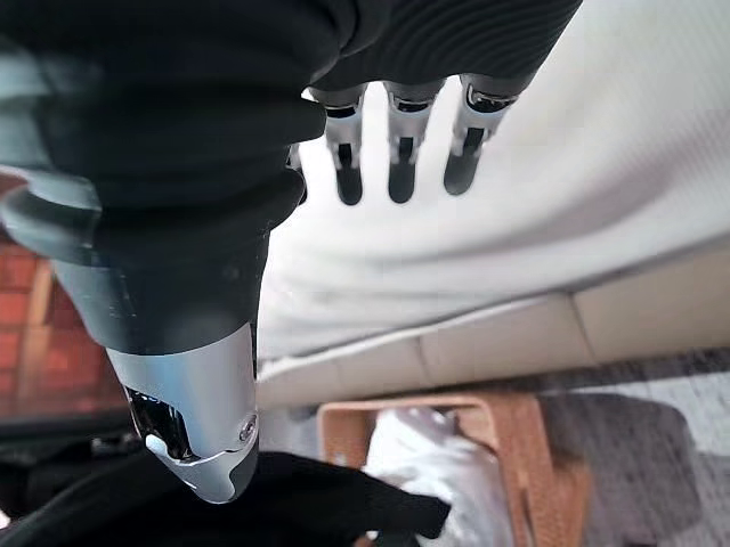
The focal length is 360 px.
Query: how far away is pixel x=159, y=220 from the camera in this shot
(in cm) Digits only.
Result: 5.1
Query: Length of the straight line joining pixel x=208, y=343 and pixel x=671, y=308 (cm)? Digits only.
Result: 39.1
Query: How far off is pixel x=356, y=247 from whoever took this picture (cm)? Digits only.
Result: 38.8
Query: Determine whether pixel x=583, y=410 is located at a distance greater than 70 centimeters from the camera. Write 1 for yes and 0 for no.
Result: 0
